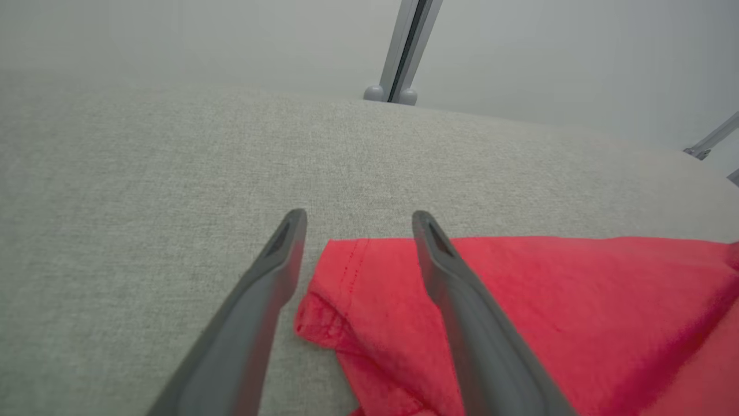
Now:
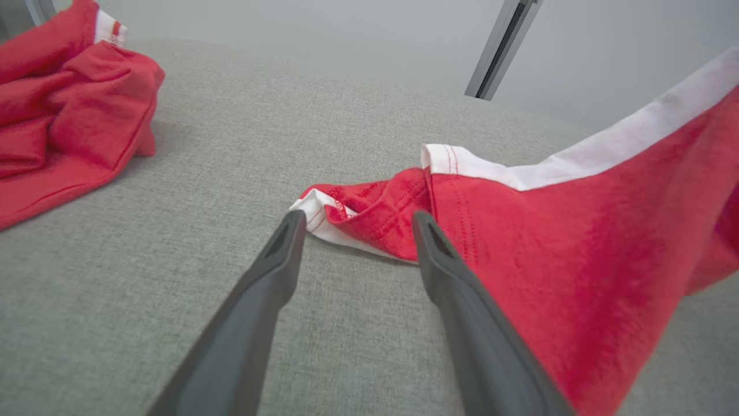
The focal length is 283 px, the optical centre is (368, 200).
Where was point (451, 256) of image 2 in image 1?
on the gripper
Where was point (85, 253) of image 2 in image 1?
out of view
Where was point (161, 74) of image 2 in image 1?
out of view
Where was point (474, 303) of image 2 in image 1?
on the gripper
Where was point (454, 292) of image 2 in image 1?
on the gripper
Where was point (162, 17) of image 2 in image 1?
out of view
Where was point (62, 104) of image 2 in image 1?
out of view
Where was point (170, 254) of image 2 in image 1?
out of view
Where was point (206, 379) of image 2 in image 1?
on the gripper
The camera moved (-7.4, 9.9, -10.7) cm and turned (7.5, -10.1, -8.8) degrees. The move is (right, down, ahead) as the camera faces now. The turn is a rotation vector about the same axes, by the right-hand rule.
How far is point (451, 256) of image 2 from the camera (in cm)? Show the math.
In image 1: it moves with the camera, so can't triangulate
Depth ≈ 8.3 cm
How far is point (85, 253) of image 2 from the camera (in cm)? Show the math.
In image 1: out of view, so can't triangulate
Depth ≈ 13.1 cm
